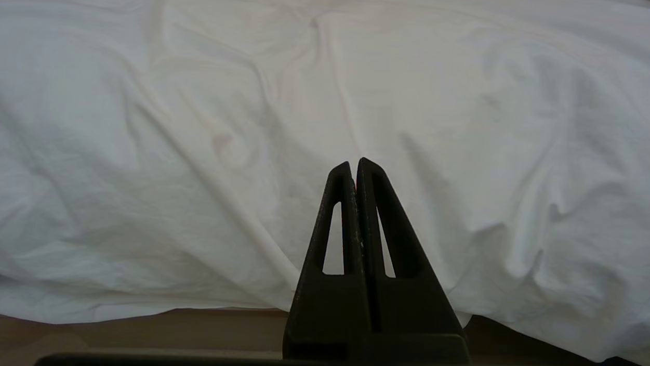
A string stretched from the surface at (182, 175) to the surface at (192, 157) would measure 2.2 centimeters.
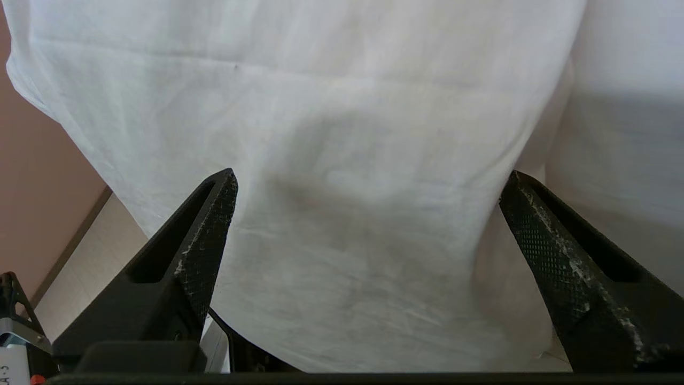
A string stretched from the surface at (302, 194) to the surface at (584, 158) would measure 11.5 centimeters.
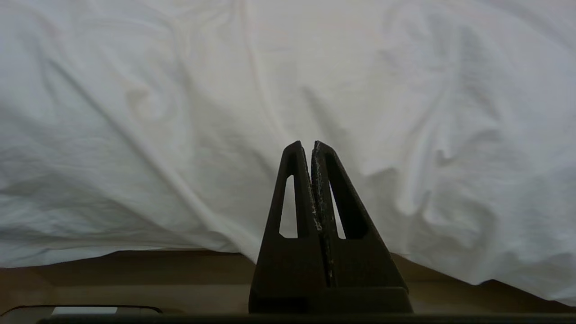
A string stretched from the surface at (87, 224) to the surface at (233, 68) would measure 25.2 centimeters.
